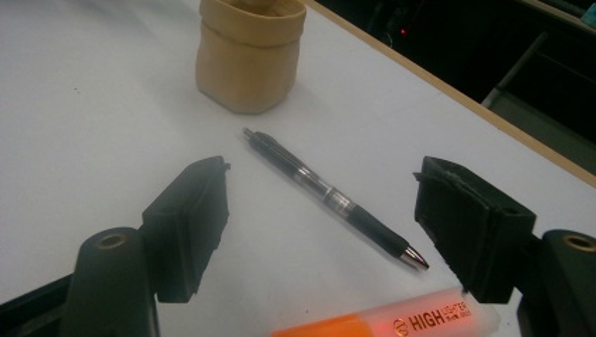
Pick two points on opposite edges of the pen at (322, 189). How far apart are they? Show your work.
Physical span ≈ 14.9 cm
Edges: (244, 129), (425, 269)
Apparent span = √((425 − 244)² + (269 − 129)²) = 229 px
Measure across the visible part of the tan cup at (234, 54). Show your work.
Physical span ≈ 7.4 cm
Edges: (198, 52), (296, 58)
Apparent span = √((296 − 198)² + (58 − 52)²) = 98 px
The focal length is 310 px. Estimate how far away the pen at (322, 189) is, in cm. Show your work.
Distance from the camera = focal length × physical span ÷ apparent span = 310 × 14.9 ÷ 229 = 20.2 cm
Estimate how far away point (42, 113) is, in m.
0.19
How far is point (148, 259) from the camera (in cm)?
6.2
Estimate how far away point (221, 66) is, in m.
0.22
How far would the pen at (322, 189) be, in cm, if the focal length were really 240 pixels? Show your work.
Distance from the camera = focal length × physical span ÷ apparent span = 240 × 14.9 ÷ 229 = 15.6 cm
